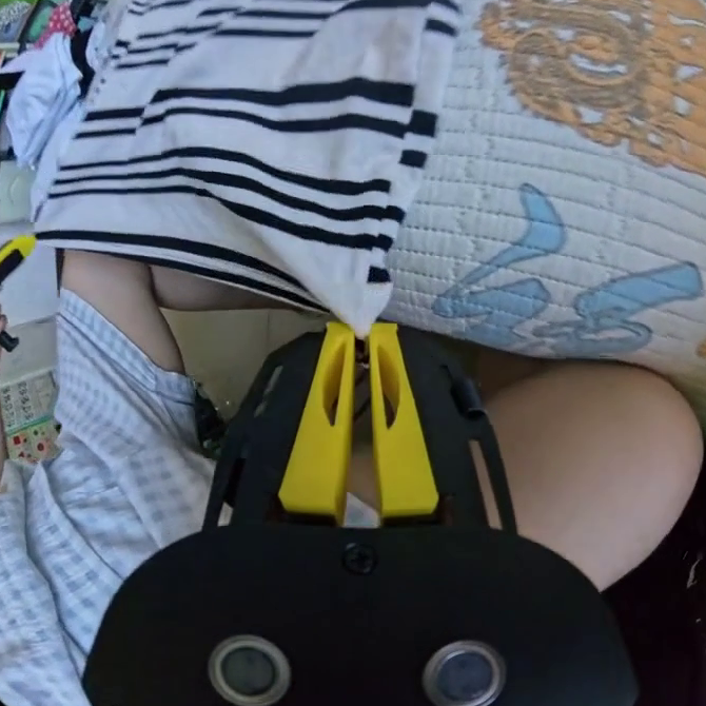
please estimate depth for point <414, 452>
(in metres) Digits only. 0.071
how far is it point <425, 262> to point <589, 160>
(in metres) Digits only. 0.111
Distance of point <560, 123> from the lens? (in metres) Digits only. 0.100
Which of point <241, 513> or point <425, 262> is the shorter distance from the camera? point <241, 513>
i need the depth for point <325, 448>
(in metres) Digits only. 0.073
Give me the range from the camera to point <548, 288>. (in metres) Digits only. 0.141
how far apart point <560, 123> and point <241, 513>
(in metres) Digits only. 0.205
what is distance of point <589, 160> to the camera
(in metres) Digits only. 0.100
